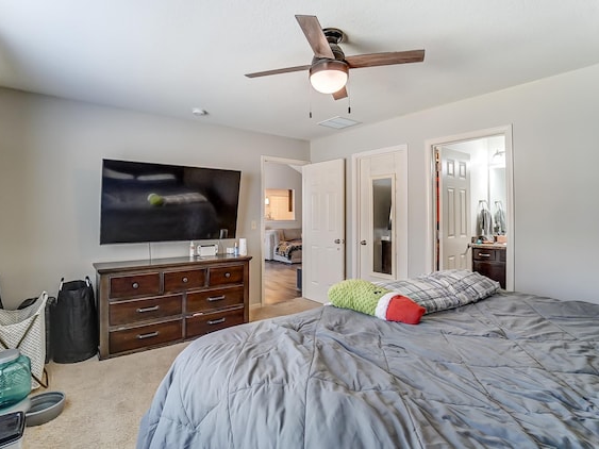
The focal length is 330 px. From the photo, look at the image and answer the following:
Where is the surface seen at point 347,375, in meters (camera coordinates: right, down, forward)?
(0.16, 0.50, 1.10)

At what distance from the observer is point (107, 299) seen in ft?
9.42

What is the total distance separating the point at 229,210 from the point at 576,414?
355 centimetres

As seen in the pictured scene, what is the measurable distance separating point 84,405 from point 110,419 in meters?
0.29

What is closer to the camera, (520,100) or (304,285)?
(520,100)

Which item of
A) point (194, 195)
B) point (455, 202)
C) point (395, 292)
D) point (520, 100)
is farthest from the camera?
point (455, 202)

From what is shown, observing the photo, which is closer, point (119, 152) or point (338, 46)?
point (338, 46)

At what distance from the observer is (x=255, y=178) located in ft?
14.9

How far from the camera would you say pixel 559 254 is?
9.43 feet

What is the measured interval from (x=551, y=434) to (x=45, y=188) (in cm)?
391

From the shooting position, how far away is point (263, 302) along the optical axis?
4.60 metres

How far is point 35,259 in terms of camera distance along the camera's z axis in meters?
3.01

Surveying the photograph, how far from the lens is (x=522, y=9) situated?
191cm

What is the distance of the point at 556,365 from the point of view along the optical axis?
122 centimetres

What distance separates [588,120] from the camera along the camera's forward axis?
8.85 ft

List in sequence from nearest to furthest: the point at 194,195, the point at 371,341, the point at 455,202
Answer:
1. the point at 371,341
2. the point at 194,195
3. the point at 455,202

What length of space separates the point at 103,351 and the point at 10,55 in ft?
8.12

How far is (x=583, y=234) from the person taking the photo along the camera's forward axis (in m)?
2.74

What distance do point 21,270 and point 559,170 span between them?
489cm

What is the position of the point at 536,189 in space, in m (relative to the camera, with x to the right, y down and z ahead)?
(2.10, -0.31, 2.98)

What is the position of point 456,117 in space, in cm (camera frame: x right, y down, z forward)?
(164, -112, 347)

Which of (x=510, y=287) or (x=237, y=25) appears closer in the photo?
(x=237, y=25)

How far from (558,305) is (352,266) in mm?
2691
